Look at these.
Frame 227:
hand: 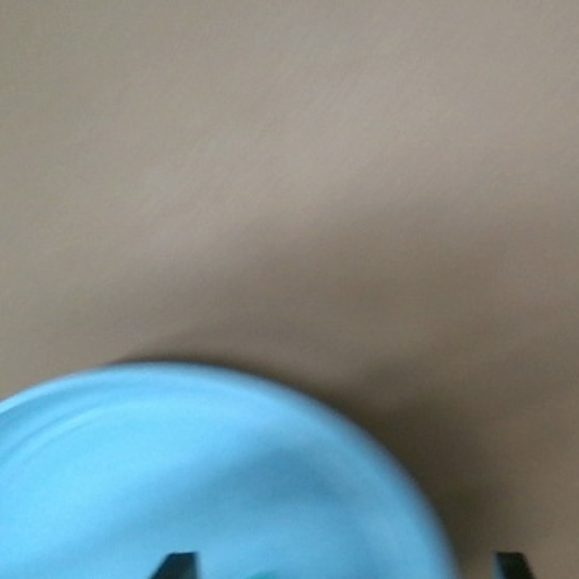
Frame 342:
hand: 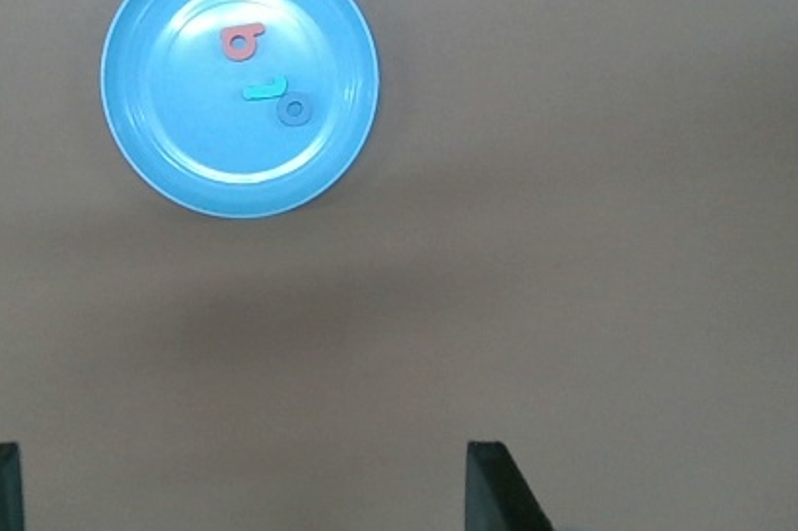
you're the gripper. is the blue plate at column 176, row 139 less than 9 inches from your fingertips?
no
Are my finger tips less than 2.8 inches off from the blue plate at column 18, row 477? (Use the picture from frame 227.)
no
